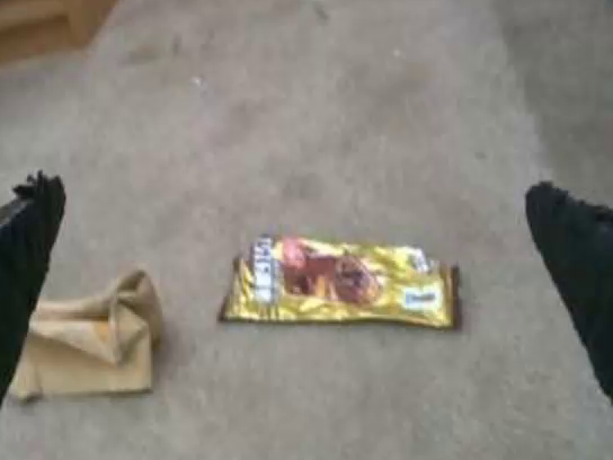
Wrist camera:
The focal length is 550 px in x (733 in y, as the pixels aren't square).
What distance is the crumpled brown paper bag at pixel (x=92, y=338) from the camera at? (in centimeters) 45.1 centimeters.
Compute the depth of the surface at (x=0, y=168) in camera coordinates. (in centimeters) 75.0 centimeters.
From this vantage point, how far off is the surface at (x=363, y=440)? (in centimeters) 41.0 centimeters.
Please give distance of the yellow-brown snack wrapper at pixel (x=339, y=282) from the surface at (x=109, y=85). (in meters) 0.531 meters.
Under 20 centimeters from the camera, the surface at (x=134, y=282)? No.
